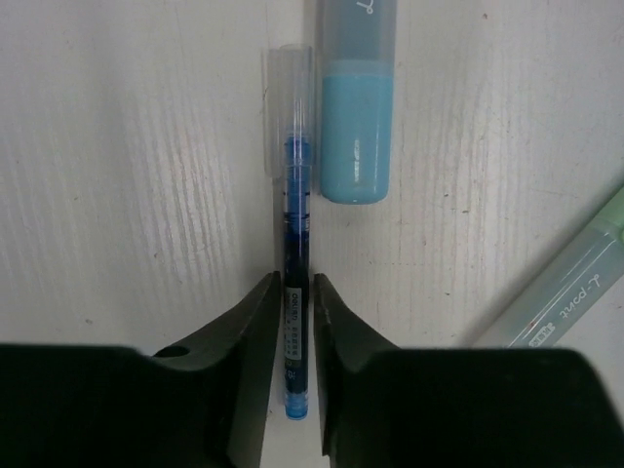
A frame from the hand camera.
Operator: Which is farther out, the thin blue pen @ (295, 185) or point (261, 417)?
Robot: thin blue pen @ (295, 185)
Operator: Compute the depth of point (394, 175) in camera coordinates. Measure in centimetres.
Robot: 14.4
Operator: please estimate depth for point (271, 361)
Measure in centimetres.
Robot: 13.5
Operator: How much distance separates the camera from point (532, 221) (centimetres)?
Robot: 15.3
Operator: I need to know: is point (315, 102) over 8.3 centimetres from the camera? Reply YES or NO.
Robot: YES
